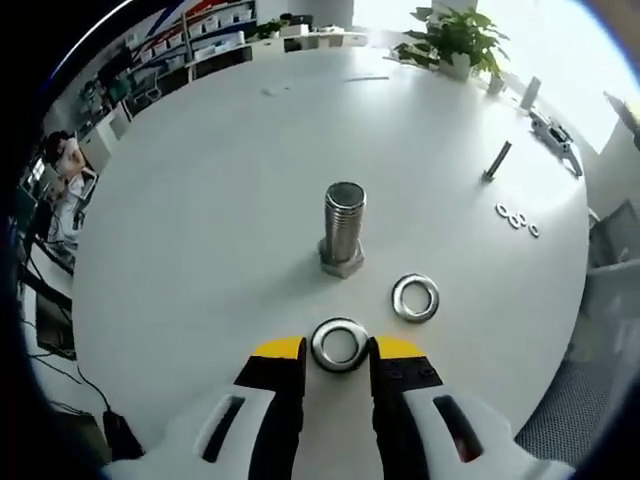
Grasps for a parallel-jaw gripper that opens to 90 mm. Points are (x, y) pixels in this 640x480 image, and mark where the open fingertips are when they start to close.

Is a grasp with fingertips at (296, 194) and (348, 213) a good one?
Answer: No

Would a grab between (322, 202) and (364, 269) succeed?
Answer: Yes

